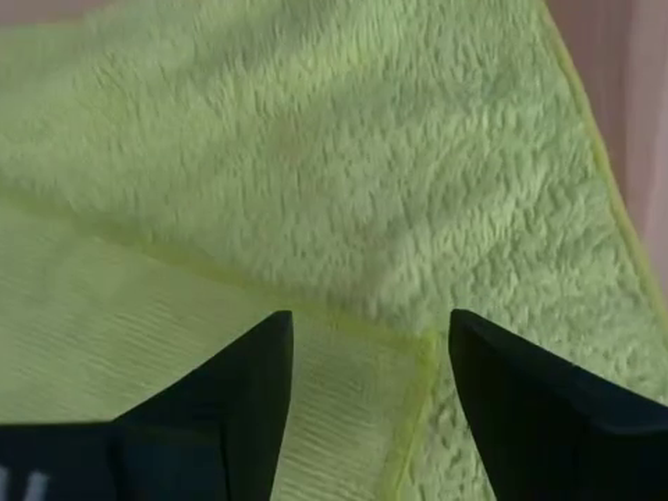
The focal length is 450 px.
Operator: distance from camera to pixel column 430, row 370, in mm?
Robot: 126 mm.
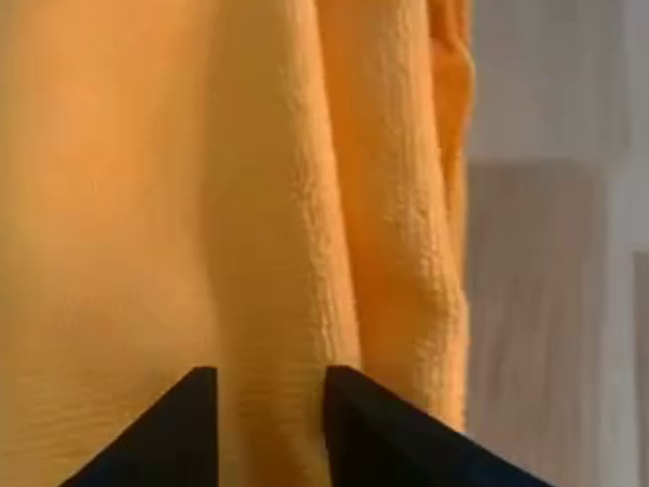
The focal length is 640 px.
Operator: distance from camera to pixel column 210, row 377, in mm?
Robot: 98 mm.
